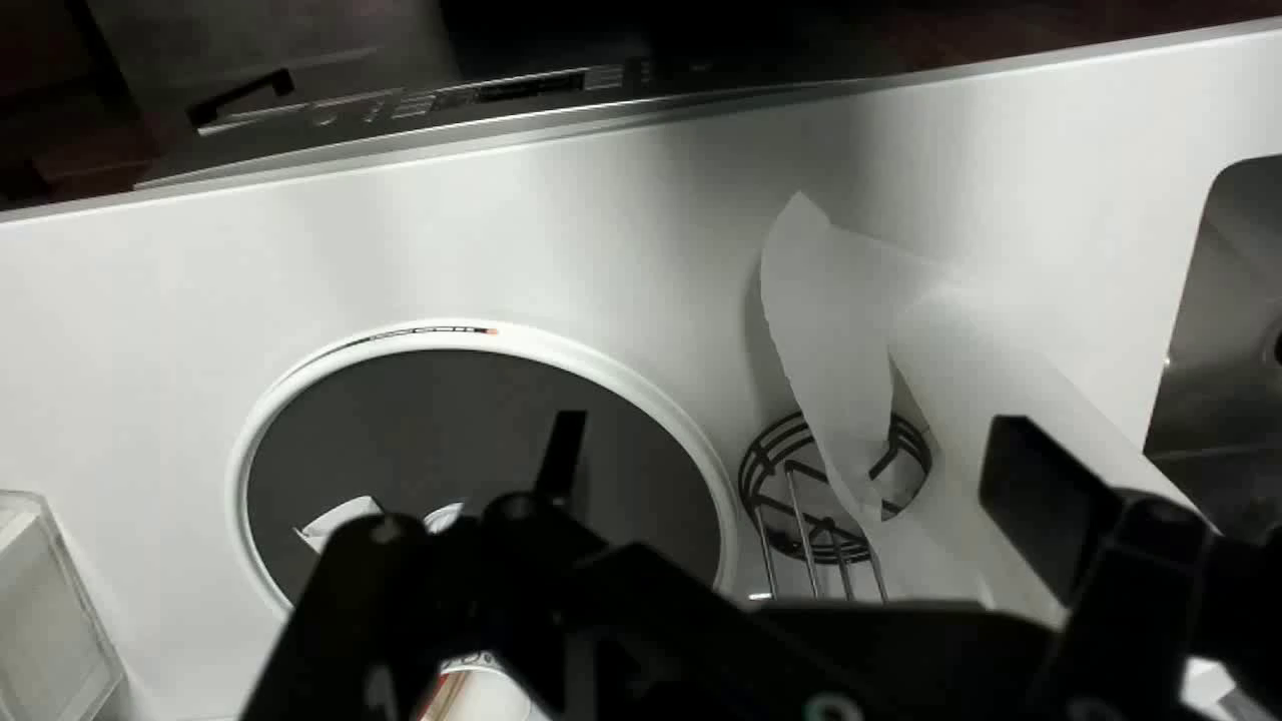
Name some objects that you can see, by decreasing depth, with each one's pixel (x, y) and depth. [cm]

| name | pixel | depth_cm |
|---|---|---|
| metal sink | [1216, 428] | 85.9 |
| clear plastic container | [58, 662] | 71.4 |
| black wire holder | [824, 541] | 67.0 |
| white paper towel roll | [840, 305] | 54.3 |

